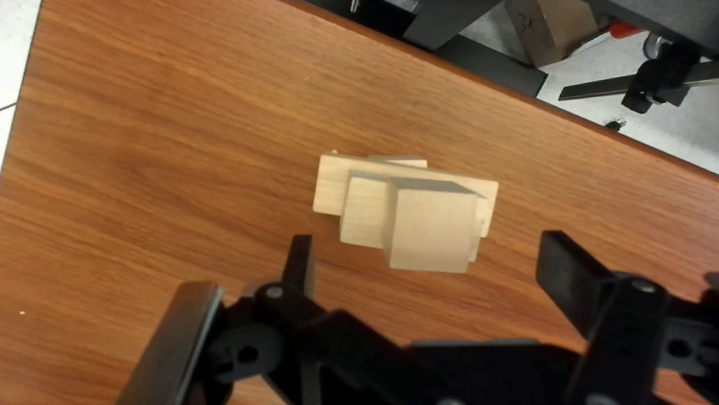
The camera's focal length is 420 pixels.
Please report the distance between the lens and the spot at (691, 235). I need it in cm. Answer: That's 29 centimetres.
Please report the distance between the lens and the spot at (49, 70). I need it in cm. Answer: That's 25 centimetres.
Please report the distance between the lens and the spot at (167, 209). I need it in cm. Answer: That's 27 centimetres.
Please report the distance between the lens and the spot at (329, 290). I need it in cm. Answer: That's 28 centimetres.
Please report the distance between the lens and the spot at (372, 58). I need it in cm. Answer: That's 25 centimetres.
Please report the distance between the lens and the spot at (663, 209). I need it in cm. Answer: That's 28 centimetres.
